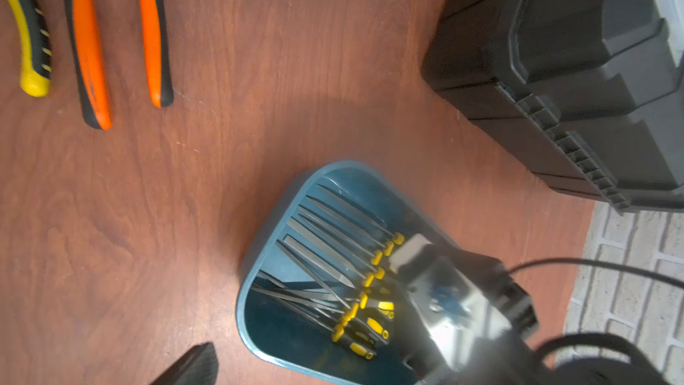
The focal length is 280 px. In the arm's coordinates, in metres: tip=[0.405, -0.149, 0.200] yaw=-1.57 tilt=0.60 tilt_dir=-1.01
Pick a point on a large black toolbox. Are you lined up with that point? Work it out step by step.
Large black toolbox: pixel (549, 60)
Going straight down, the gripper lands at: (246, 220)
Error right in the image ≈ 0.206 m
Error up in the image ≈ 0.124 m
Image right, in the arm's axes = (cos(yaw), sin(yaw)) = (cos(-1.57), sin(-1.57)) = (0.001, -1.000)
Image up, in the arm's axes = (-sin(yaw), cos(yaw)) = (1.000, 0.001)
Move = error right * image right + error up * image up = 0.206 * (0.001, -1.000) + 0.124 * (1.000, 0.001) = (0.124, -0.206) m
Target = tip + move = (0.405, -0.149) + (0.124, -0.206) = (0.529, -0.355) m
Distance to move = sqrt(0.124^2 + (-0.206)^2) = 0.240 m
Lined up (within 0.02 m)? 0.240 >= 0.02, so no
